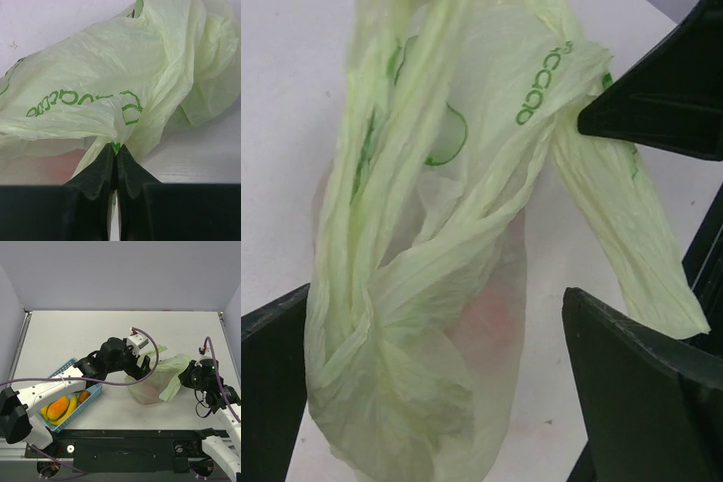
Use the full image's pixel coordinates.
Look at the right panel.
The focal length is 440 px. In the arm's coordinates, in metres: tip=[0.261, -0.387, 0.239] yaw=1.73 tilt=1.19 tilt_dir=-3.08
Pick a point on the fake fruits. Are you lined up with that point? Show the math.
Fake fruits: at (490, 311)
Spot straight below the gripper: (434, 303)
Error right in the image ≈ 0.080 m
Error up in the image ≈ 0.029 m
Image right, in the arm's axes = (cos(yaw), sin(yaw)) = (cos(1.73), sin(1.73)) = (-0.159, 0.987)
Image up, in the arm's axes = (-sin(yaw), cos(yaw)) = (-0.987, -0.159)
Move = error right × image right + error up × image up = 0.080 × (-0.159, 0.987) + 0.029 × (-0.987, -0.159) = (-0.041, 0.074) m
New position = tip + move = (0.261, -0.387) + (-0.041, 0.074) = (0.220, -0.313) m
Distance to move = √((-0.041)² + 0.074²) = 0.085 m
Lined up (within 0.02 m)? 0.085 ≥ 0.02, so no
